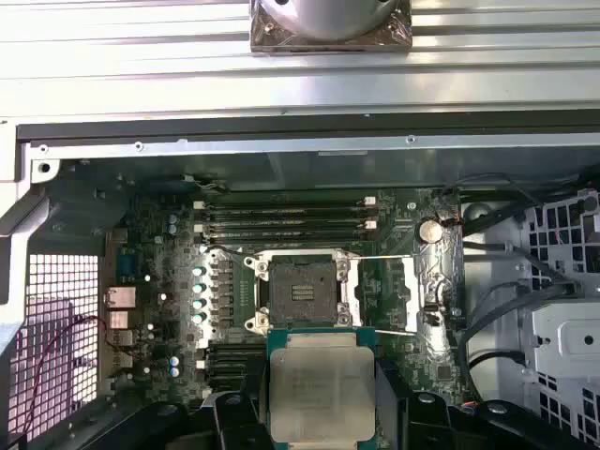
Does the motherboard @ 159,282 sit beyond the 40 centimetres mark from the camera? No.
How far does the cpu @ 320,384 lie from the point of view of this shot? The depth is 15.4 centimetres.
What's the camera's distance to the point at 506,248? 33.8 centimetres or so.
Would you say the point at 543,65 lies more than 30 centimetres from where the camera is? Yes.
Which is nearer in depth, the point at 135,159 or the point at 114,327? The point at 135,159.
